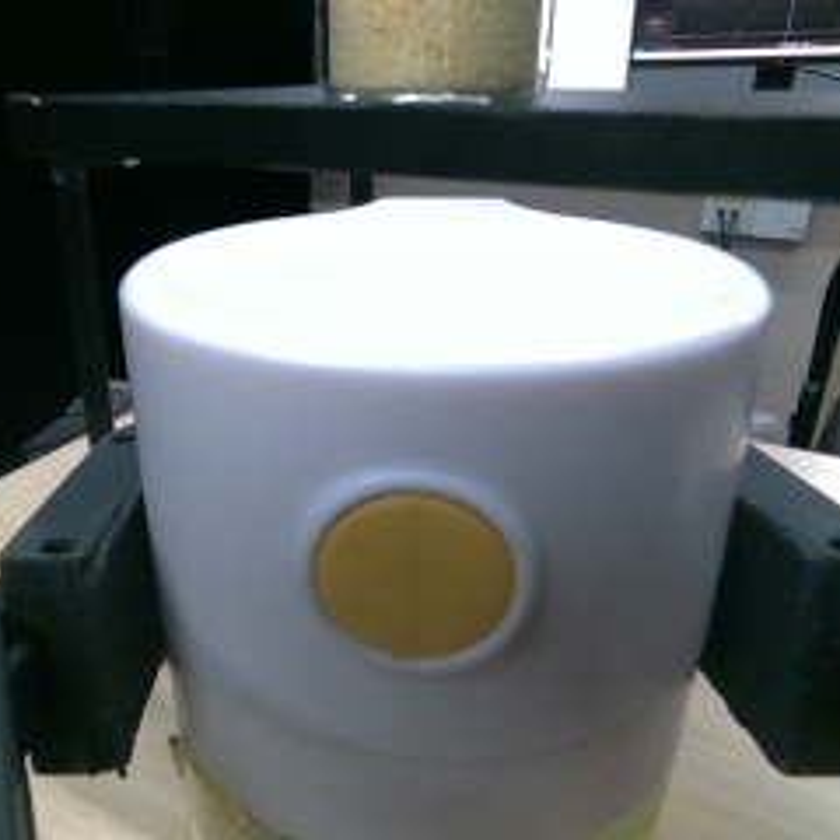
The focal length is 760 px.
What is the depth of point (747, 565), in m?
0.077
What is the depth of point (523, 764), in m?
0.067
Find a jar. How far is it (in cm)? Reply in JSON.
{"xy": [407, 50], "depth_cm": 17.2}
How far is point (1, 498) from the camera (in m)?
0.437
